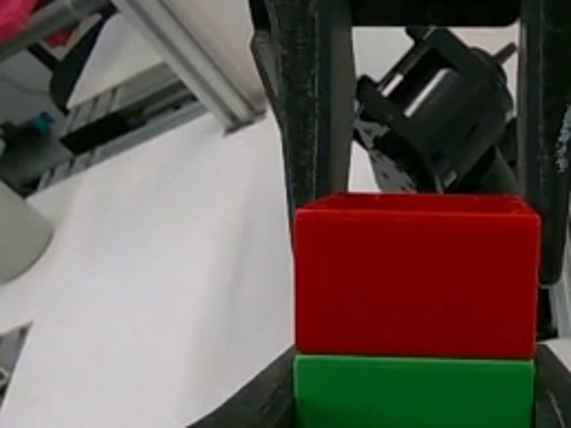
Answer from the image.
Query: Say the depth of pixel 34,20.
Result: Roughly 138.3 cm from the viewpoint.
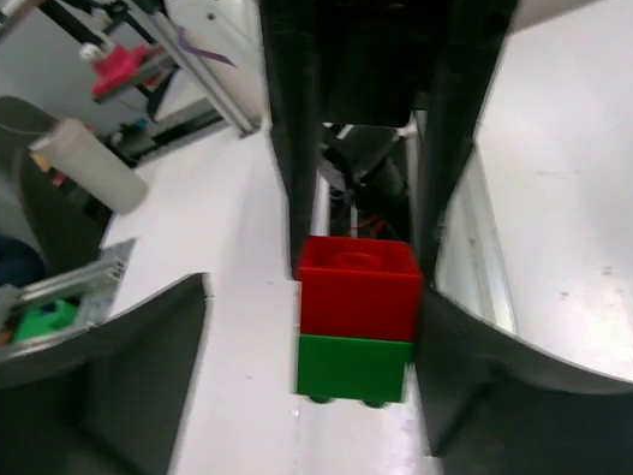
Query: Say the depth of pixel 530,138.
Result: Roughly 52.0 cm from the viewpoint.
